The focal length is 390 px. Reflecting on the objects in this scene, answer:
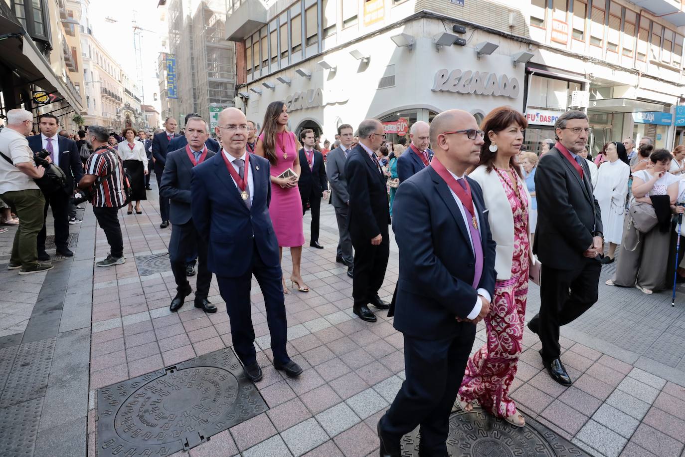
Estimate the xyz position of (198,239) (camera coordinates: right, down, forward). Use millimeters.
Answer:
(-1663, 124, 4496)

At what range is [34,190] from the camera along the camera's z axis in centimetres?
558

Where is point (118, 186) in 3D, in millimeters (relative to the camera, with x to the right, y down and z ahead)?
(-3355, -623, 5820)

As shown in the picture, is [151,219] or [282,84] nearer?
[151,219]

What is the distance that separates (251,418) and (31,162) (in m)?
5.03

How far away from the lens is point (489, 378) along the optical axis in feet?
8.60

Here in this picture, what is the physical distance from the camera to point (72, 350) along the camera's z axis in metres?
3.53

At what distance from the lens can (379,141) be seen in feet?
13.2

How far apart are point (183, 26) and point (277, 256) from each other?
45.6 metres

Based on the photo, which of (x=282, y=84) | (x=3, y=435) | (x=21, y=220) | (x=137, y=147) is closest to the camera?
(x=3, y=435)

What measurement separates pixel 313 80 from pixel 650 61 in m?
20.9

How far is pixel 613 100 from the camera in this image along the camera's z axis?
21391 millimetres

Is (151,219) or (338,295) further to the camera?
(151,219)

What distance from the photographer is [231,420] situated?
263cm

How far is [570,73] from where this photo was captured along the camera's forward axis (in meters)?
19.4

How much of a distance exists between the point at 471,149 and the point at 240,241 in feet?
5.85

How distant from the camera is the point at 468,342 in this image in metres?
2.07

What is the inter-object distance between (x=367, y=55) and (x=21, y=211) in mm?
13953

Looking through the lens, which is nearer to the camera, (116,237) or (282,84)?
(116,237)

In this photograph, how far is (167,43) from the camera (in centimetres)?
7238

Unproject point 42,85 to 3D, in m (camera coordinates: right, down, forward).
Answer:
(-11.03, -5.27, 14.30)

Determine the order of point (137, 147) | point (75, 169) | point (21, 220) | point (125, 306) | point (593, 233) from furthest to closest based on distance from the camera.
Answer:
1. point (137, 147)
2. point (75, 169)
3. point (21, 220)
4. point (125, 306)
5. point (593, 233)

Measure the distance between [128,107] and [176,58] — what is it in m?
33.2
